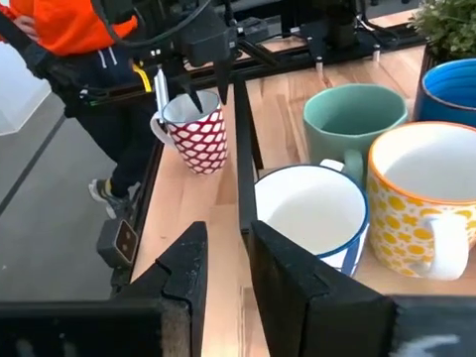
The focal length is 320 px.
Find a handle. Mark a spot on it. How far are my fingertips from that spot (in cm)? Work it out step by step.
Where the fingertips would meet: pixel (230, 234), depth: about 10.9 cm
Handle: pixel (445, 224), depth: about 19.5 cm
Ahead = object depth - fingertip depth = 19.5 - 10.9 = 8.6 cm
Right of the fingertips: about 14.1 cm
Down from the fingertips: about 0.9 cm
Straight-line distance = sqrt(ahead^2 + right^2 + down^2) = sqrt(8.6^2 + 14.1^2 + 0.9^2) = 16.5 cm
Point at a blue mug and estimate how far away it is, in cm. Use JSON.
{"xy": [465, 85], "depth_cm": 30.0}
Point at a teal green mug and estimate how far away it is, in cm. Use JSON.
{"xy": [353, 112], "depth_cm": 33.2}
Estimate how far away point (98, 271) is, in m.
1.541
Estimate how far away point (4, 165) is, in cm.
263.0
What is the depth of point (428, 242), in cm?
21.7
